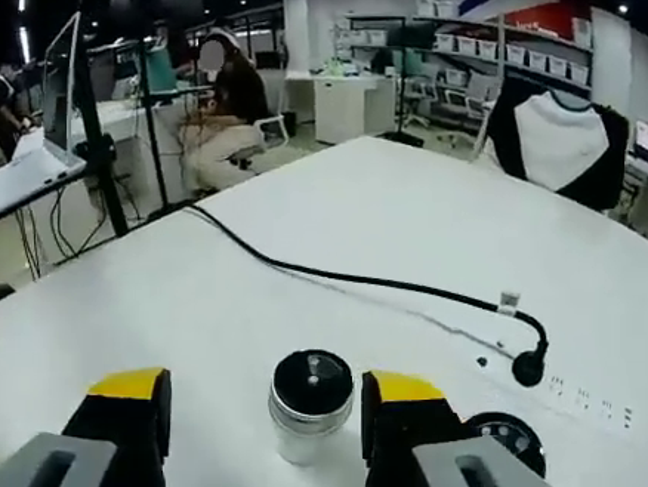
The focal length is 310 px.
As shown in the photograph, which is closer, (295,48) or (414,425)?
(414,425)

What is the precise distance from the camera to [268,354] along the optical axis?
0.264 metres

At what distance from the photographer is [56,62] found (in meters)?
0.330

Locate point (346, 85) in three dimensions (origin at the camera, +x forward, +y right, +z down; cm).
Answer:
(295.8, 29.6, -163.3)

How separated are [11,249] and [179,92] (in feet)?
6.256

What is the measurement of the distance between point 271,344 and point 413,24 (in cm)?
360.4

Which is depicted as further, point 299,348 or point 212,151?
point 212,151

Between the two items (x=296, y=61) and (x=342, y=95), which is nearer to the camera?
(x=342, y=95)

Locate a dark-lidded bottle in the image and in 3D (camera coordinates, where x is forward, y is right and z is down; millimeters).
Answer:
[311, 406], at (138, -3, 80)

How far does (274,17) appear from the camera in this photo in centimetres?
497.8

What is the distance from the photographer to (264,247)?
1.313 feet

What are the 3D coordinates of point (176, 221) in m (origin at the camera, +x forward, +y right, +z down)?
(0.455, -0.232, -0.035)

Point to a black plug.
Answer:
(525, 367)

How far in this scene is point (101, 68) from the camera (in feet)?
10.157

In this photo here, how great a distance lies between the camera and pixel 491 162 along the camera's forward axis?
2.705 ft

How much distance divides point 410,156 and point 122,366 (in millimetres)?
743

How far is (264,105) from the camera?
1.949 meters

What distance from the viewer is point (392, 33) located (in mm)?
2894

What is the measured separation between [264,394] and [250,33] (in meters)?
6.817
